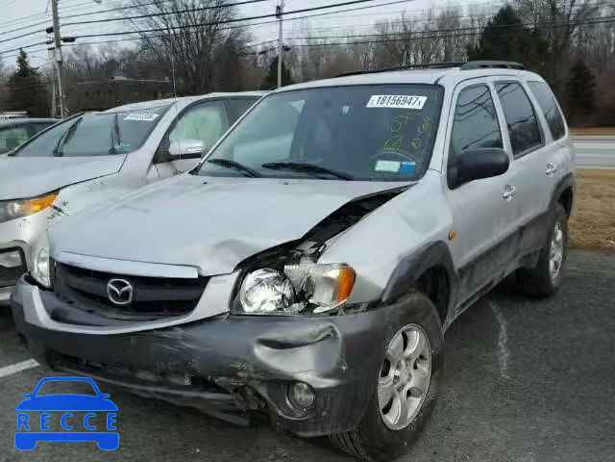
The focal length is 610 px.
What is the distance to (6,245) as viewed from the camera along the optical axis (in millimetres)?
4496

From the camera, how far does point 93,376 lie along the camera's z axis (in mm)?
2730

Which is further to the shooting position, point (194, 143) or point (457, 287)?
point (194, 143)

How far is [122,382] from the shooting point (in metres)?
2.64

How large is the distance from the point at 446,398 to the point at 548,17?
5118cm

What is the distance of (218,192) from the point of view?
11.1ft

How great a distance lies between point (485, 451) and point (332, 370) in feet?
3.51

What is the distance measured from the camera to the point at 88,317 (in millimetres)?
2729

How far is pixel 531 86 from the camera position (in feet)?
16.6

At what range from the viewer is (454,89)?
379cm

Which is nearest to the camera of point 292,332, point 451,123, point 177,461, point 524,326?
point 292,332

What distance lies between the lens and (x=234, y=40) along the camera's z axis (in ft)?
146

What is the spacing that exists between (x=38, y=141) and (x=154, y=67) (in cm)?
2099

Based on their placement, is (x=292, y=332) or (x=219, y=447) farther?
(x=219, y=447)

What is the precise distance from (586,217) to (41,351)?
24.4ft

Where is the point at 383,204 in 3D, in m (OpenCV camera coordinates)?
(0.37, -0.13, 2.99)

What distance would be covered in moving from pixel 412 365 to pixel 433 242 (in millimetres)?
613

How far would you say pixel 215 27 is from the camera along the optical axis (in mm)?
42875

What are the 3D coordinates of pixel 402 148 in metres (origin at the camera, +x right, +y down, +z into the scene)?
(0.55, -0.48, 3.55)

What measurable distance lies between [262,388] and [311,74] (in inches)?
2097

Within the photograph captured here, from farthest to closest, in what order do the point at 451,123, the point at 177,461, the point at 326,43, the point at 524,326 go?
the point at 326,43 > the point at 524,326 > the point at 451,123 > the point at 177,461

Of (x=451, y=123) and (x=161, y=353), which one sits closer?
(x=161, y=353)

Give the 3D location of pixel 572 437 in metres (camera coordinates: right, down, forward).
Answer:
(1.33, 1.03, 3.07)
